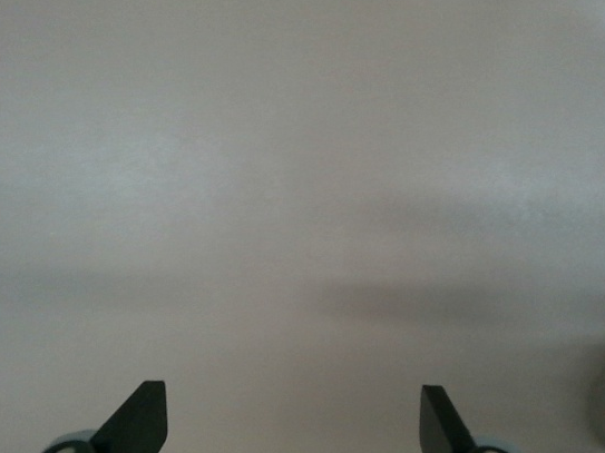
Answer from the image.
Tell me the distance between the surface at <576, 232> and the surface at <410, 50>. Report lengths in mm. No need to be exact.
Approx. 241 millimeters
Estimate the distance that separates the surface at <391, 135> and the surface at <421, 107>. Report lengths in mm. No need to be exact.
Approx. 39 millimeters
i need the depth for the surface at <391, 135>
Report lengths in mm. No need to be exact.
Approx. 409 millimeters
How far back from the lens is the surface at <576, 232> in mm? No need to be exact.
Approx. 414 millimeters
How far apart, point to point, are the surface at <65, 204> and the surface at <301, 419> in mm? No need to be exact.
Approx. 308 millimeters
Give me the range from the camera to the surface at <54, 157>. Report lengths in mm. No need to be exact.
Approx. 411 millimeters
